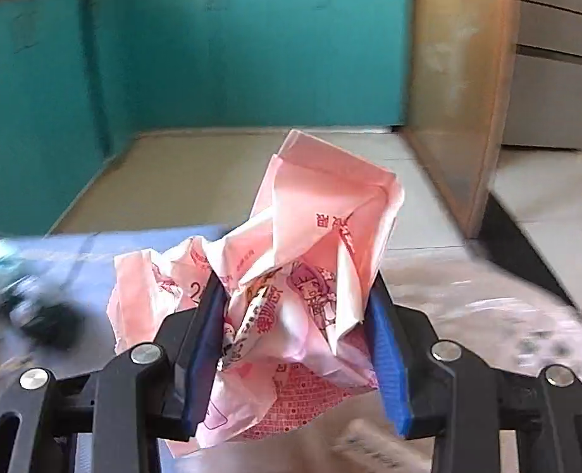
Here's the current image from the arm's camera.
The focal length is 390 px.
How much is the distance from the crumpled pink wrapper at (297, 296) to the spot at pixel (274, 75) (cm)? The crumpled pink wrapper at (297, 296) and the spot at pixel (274, 75) are 164.4 cm apart.
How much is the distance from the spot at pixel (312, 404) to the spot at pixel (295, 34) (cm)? The spot at pixel (312, 404) and the spot at pixel (295, 34) are 163.2 cm apart.
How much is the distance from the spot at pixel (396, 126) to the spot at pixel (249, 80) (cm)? The spot at pixel (396, 126) and the spot at pixel (249, 80) are 71.9 cm apart.
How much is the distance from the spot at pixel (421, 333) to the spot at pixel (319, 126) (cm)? The spot at pixel (421, 333) and the spot at pixel (319, 126) are 173.2 cm apart.
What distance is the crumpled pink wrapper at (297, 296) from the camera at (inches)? The estimated depth of the crumpled pink wrapper at (297, 296) from the camera is 4.2 in.
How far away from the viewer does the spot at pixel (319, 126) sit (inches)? The depth of the spot at pixel (319, 126) is 68.3 in.
